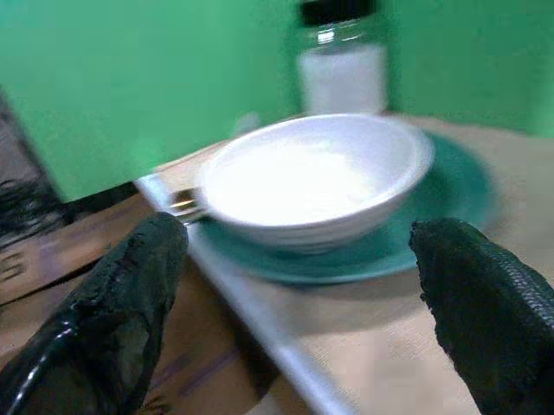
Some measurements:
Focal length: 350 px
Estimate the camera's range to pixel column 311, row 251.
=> 8.1 in
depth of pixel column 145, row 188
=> 16.7 in
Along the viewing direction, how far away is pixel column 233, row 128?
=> 18.8 in
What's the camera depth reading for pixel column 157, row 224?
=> 3.5 in
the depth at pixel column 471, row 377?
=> 3.0 in
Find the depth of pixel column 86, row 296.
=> 2.4 in
